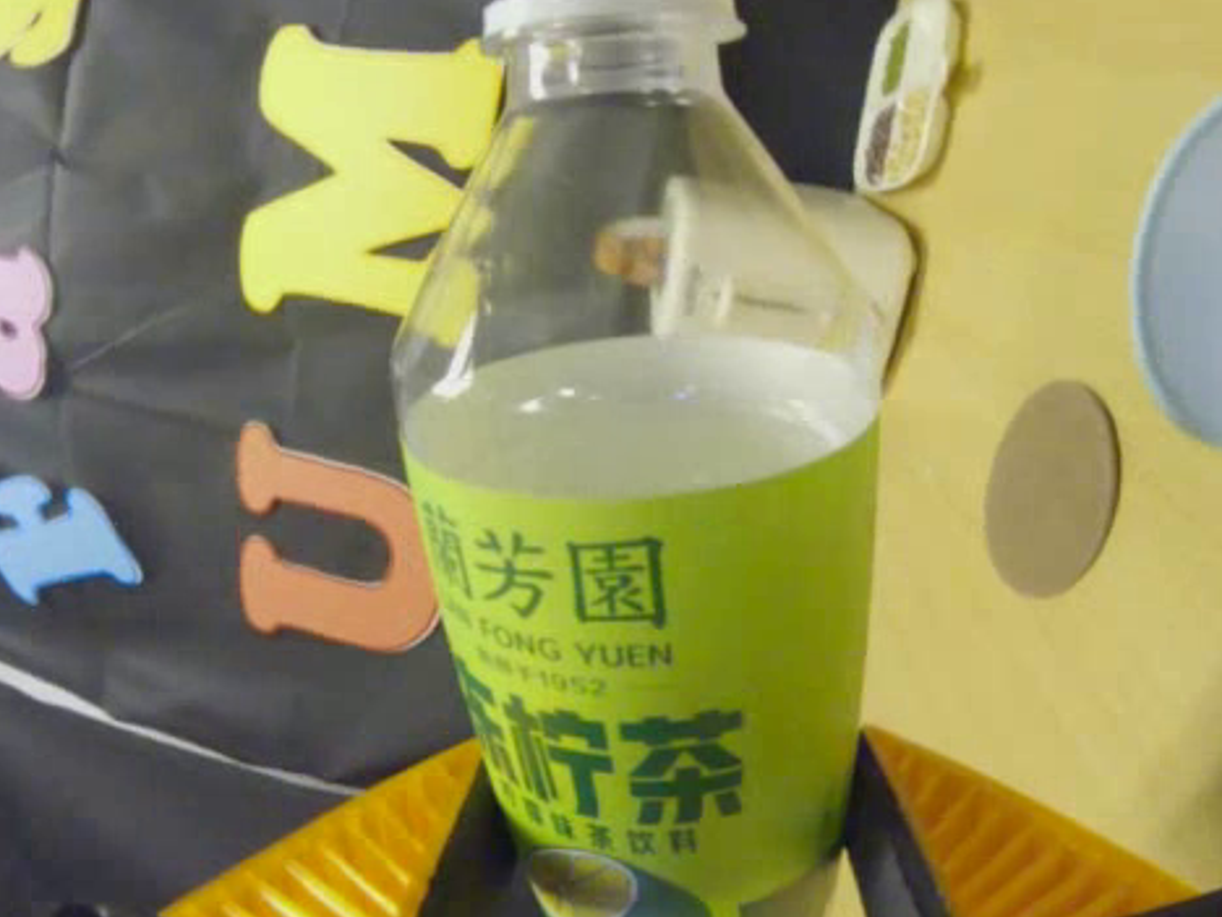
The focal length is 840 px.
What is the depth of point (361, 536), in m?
0.91
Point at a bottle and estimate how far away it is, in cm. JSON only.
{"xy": [641, 343], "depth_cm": 8.8}
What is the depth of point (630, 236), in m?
0.09
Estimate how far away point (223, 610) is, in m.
0.95
